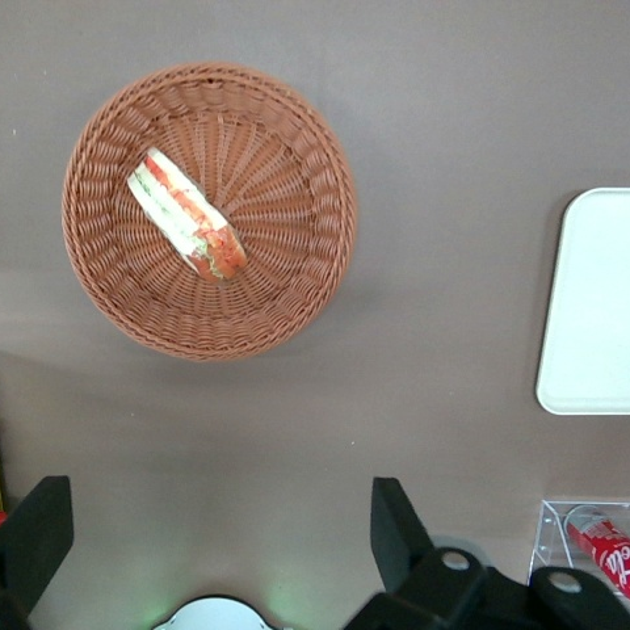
<question>For a narrow frame that holds only half the photo, right or left, which half should go in so the sandwich at (x=184, y=211) is excluded?</question>
<answer>Right.</answer>
<question>If the sandwich at (x=184, y=211) is the target, which direction of camera turn would worsen the aim, right or left?</question>
<answer>Right.</answer>
